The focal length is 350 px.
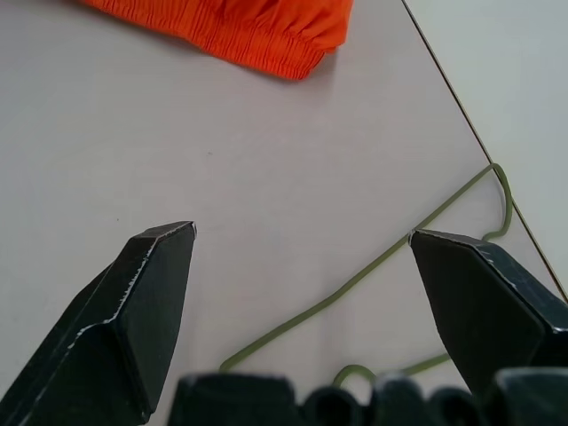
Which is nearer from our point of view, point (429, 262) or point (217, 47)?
point (429, 262)

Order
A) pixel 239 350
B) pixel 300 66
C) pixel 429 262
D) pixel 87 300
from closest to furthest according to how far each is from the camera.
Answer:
pixel 87 300 < pixel 429 262 < pixel 239 350 < pixel 300 66

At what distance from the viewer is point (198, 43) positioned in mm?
213

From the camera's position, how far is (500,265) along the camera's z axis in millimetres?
68

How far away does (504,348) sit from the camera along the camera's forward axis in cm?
6.4

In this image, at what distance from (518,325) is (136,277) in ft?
0.23

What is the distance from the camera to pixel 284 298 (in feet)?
0.60

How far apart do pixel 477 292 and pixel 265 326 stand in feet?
0.40

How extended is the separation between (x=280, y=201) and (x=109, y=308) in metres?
0.15

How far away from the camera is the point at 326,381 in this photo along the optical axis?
17.8 cm

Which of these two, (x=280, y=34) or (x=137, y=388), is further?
(x=280, y=34)

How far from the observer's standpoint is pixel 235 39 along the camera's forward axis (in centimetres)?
22.0

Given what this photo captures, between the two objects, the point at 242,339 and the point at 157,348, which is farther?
the point at 242,339

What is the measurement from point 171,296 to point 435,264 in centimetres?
6.5

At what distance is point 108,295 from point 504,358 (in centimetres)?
7.3

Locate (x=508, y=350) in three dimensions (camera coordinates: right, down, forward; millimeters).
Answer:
(42, 25, 63)

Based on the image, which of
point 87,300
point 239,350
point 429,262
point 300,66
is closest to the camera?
point 87,300

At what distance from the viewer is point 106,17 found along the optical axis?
207 mm

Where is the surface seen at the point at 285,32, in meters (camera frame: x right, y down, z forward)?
(0.004, -0.116, 0.226)

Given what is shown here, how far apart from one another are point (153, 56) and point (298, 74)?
0.09 metres

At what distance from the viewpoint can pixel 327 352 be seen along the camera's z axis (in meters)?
0.18

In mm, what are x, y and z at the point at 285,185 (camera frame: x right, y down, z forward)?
(4, -16, 212)

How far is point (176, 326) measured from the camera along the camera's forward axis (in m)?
0.08
